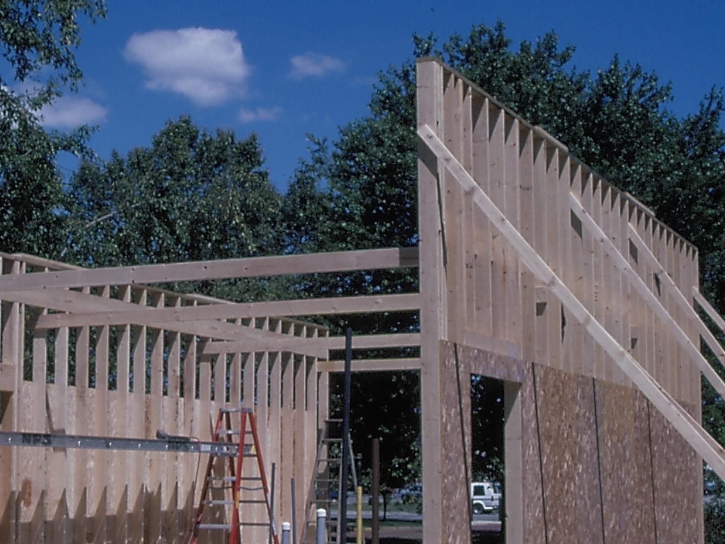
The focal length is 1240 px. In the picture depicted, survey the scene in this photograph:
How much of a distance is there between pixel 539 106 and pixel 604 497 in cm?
1340

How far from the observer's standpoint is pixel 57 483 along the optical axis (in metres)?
12.5

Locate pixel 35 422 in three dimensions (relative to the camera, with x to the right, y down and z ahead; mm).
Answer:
(-3302, 1507, 12262)

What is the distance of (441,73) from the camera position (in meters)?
9.01

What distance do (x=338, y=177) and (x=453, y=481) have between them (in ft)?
60.0

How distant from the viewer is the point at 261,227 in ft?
110

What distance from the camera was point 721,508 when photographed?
23.4 m

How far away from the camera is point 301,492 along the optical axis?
1722 cm

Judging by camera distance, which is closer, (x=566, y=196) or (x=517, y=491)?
(x=517, y=491)

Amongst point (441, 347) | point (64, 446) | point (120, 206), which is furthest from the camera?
point (120, 206)

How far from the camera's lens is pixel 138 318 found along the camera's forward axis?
40.4 ft

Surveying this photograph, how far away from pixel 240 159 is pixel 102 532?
97.5 feet

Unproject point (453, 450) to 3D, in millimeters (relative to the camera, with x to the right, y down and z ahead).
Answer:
(626, 1235, 8620)

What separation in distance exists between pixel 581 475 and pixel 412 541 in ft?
57.2

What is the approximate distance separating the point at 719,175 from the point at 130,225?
38.7 feet

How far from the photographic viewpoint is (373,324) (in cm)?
2492

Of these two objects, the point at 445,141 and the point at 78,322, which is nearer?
the point at 445,141

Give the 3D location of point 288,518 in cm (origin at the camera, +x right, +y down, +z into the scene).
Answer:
(-93, 313, 1565)

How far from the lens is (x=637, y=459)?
43.9 ft

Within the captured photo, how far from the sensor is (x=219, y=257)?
30677mm

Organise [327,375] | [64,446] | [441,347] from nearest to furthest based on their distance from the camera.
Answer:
1. [441,347]
2. [64,446]
3. [327,375]

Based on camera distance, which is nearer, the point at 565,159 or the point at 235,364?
the point at 565,159

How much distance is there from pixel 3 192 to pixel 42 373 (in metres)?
5.01
